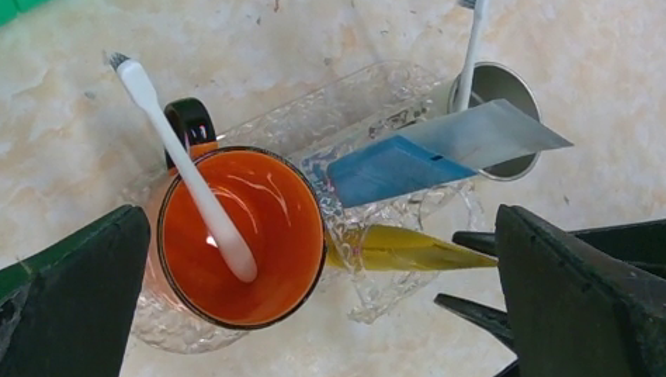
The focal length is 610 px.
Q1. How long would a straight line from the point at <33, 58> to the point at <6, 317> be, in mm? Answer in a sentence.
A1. The real-world distance between the point at <33, 58> and the point at <6, 317> is approximately 307 mm.

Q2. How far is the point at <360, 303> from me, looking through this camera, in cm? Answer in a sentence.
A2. Measured from the camera, the point at <360, 303> is 42.0 cm away.

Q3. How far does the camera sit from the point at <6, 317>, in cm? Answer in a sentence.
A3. From where the picture was taken, the point at <6, 317> is about 8.3 cm away.

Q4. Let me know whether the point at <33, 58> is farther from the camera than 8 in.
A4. yes

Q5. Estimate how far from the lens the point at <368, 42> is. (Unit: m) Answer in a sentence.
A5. Relative to the camera, the point at <368, 42> sits at a depth of 0.455 m.

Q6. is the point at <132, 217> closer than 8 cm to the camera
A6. no

